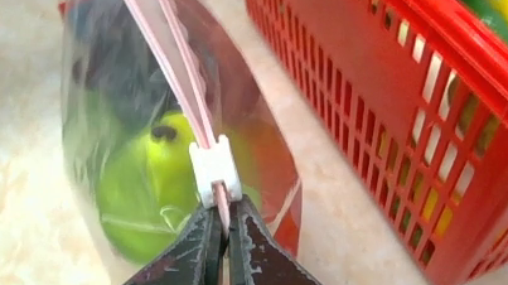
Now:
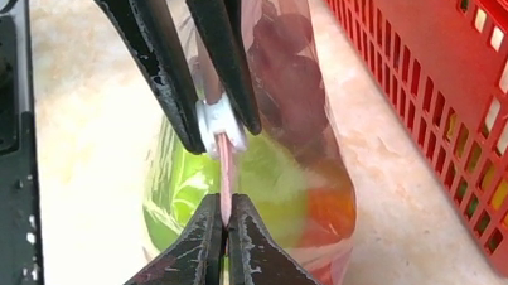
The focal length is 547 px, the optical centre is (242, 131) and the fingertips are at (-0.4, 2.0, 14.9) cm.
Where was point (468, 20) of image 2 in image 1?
[392, 35]
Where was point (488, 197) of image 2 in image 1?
[419, 208]
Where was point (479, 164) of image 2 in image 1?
[409, 177]
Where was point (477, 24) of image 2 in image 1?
[400, 38]
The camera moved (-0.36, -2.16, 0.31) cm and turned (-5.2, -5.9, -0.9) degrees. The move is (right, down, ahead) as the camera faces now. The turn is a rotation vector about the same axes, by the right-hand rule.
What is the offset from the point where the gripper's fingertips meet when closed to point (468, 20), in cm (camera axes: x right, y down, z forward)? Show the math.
Same point in image 1: (392, 35)
Lens distortion: small
Without the rotation = (392, 35) rotated by (5.2, 5.9, 0.9) degrees = (460, -19)
Shift in y = -19 - 20 = -39 px
Pixels from centre = -19 - 131 = -150 px
Depth = (focal length * move down - pixels from centre * move ahead) / shift = (547 * (-2.16) - (-150) * 0.31) / (-39) = (-1181.52 - (-46.5)) / (-39) = -1135.02 / (-39) = 29.1 cm
Right of the camera = (x - centre x) * depth / focal length = (468 - 242) * 29.1 / 547 = 12.0 cm
Down from the camera = (y - centre y) * depth / focal length = (20 - 131) * 29.1 / 547 = -5.9 cm
Offset = (right, down, depth) - fingertips = (12.0, -5.9, 29.1) - (-0.4, 2.0, 14.9) = (12.4, -7.9, 14.2) cm
Between the fingers? no
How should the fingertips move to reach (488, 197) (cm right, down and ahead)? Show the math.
Same point in image 1: (419, 208)
Lens distortion: small
Without the rotation = (419, 208) rotated by (5.2, 5.9, 0.9) degrees = (481, 163)
Shift in y = 163 - 197 = -34 px
Pixels from centre = 163 - 131 = 32 px
Depth = (focal length * move down - pixels from centre * move ahead) / shift = (547 * (-2.16) - 32 * 0.31) / (-34) = (-1181.52 - 9.92) / (-34) = -1191.44 / (-34) = 35.0 cm
Right of the camera ~ 15.9 cm
Down from the camera ~ 4.3 cm
Offset = (right, down, depth) - fingertips = (15.9, 4.3, 35.0) - (-0.4, 2.0, 14.9) = (16.3, 2.3, 20.1) cm
Between the fingers? no
